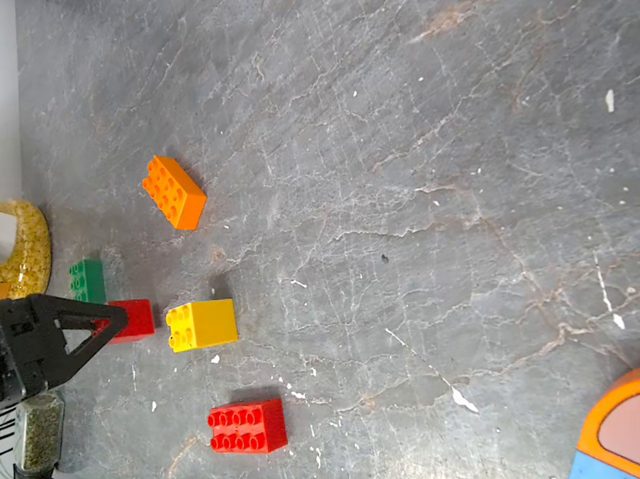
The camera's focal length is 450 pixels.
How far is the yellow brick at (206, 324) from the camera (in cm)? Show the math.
Physical size: about 5.0 cm
Edges: (170, 329), (235, 320)
Size in the image = sqrt((235 - 170)^2 + (329 - 320)^2) = 66 px
Depth = focal length * physical size / size in the image = 450 * 5.0 / 66 = 34.1 cm
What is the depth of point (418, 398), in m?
0.257
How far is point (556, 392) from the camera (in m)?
0.211
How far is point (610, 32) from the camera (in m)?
0.194
